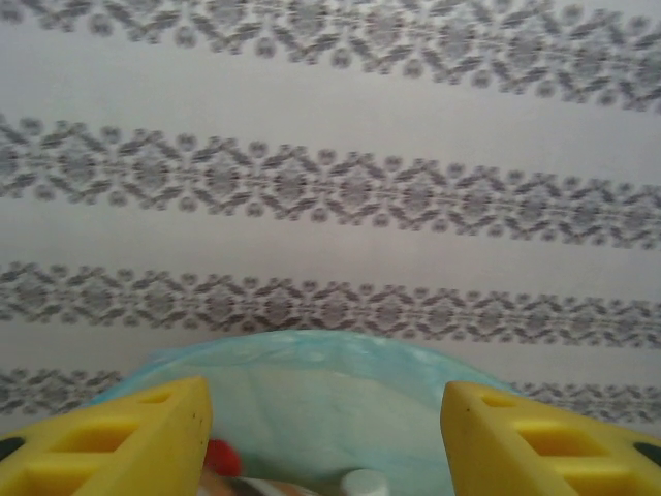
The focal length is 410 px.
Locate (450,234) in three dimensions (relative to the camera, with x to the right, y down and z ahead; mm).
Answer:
(127, -17, 404)

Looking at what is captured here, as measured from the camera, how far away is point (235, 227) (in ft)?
1.24

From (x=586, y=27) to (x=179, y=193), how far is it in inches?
14.43

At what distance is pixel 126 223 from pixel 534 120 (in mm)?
377

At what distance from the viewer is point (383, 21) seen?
12.24 inches

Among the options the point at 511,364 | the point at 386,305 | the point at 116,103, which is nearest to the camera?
the point at 116,103

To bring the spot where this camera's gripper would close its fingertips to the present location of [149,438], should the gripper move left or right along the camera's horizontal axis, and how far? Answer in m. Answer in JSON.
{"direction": "left", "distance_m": 0.029}

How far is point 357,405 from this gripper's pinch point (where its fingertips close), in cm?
18.1

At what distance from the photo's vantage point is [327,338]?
24.6 cm

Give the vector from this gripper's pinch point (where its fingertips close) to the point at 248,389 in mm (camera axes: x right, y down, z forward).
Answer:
(-46, 48, 148)

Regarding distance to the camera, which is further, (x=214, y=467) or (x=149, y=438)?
(x=214, y=467)

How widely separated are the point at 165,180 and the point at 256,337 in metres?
0.19

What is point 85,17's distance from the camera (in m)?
0.29

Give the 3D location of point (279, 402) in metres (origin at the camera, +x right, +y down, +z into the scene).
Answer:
(-0.028, 0.094, 0.253)

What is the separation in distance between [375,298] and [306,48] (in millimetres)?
248

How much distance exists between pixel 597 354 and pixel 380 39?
1.505ft

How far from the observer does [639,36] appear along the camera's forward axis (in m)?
0.33

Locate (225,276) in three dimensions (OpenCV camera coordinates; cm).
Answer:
(-9.7, 2.5, 40.2)

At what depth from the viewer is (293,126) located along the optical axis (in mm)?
342

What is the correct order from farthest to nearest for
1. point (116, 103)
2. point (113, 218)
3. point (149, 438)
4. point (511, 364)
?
point (511, 364) → point (113, 218) → point (116, 103) → point (149, 438)

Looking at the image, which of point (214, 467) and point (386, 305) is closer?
point (214, 467)

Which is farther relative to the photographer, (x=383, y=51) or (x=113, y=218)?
(x=113, y=218)

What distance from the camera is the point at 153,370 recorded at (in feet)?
0.66

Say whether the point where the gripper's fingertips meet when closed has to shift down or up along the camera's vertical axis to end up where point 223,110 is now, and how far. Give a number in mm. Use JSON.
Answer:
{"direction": "up", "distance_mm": 149}

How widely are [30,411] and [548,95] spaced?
24.68 inches

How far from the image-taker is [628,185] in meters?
0.40

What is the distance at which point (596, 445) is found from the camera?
6.4cm
